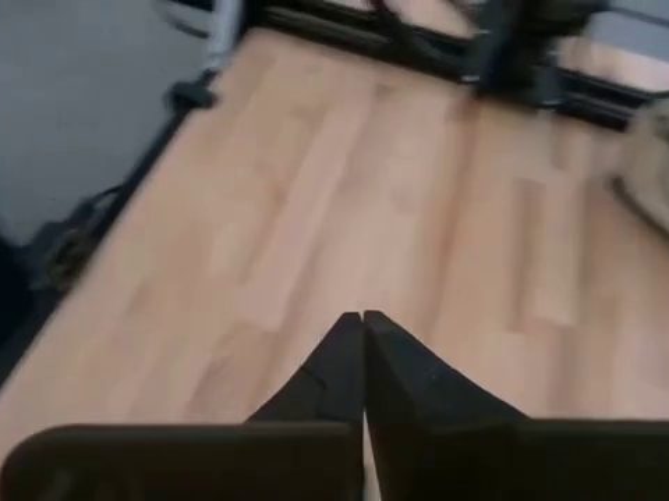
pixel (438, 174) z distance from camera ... 53.0 cm
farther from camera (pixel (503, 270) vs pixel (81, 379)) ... pixel (503, 270)
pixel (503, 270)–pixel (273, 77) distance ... 37.0 cm
